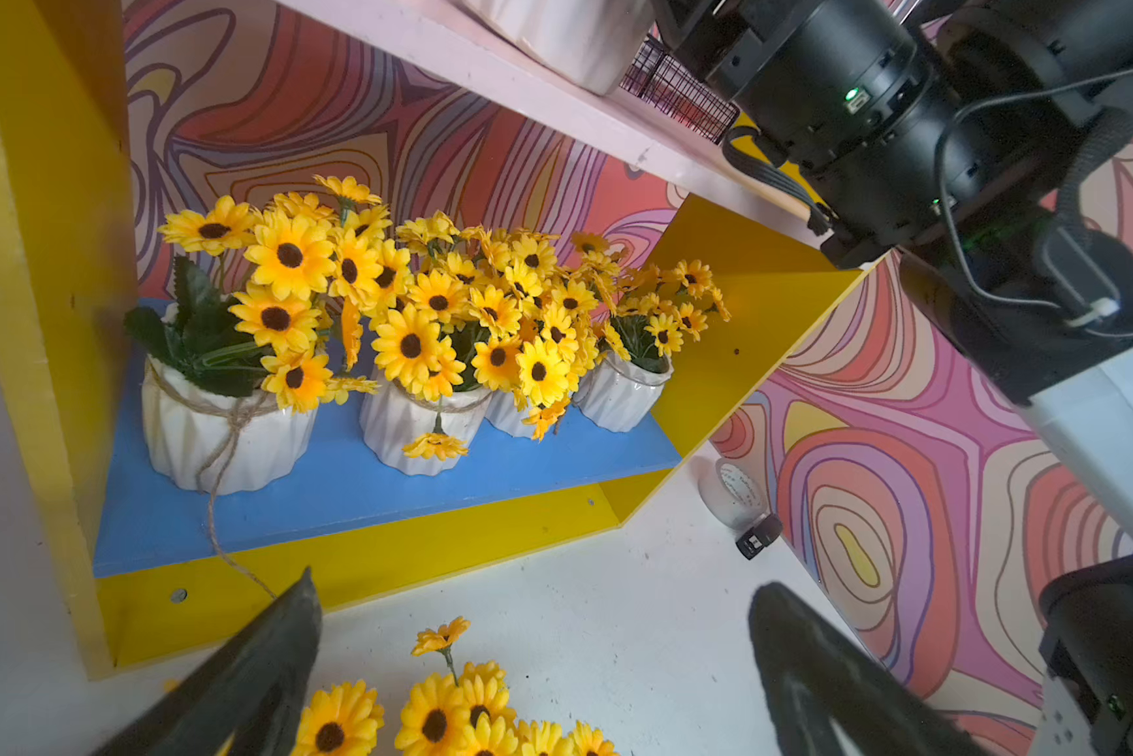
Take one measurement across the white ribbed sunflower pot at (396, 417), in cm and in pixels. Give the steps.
Actual span ≈ 8.5 cm
Edges: (360, 418), (474, 435)
Span in pixels = √((474 − 360)² + (435 − 418)²) = 115 px
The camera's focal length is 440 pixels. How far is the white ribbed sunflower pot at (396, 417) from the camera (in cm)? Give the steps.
Distance = focal length × actual span / span in pixels = 440 × 8.5 / 115 = 32.5 cm
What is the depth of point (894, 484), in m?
0.67
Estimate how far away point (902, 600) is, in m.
0.66
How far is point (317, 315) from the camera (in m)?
0.21
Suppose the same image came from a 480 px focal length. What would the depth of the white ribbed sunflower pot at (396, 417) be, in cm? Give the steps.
Distance = focal length × actual span / span in pixels = 480 × 8.5 / 115 = 35.5 cm
